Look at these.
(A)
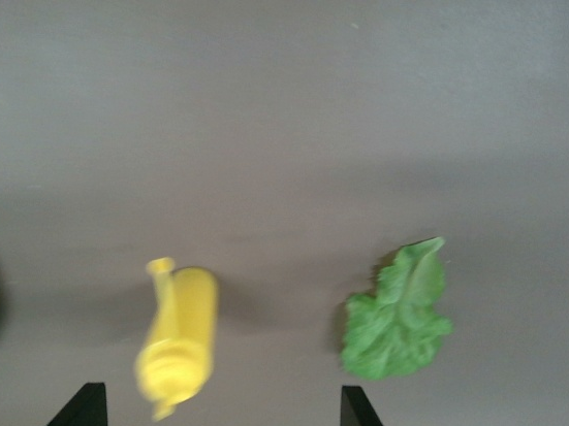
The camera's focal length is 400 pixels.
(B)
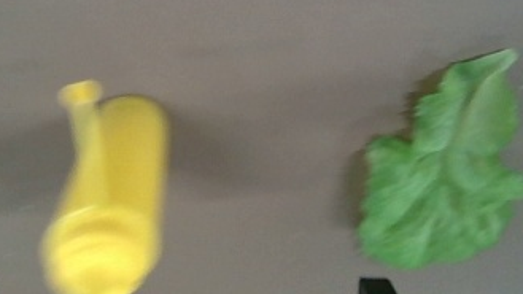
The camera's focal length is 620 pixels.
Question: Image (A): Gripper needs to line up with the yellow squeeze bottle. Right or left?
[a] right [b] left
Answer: [b]

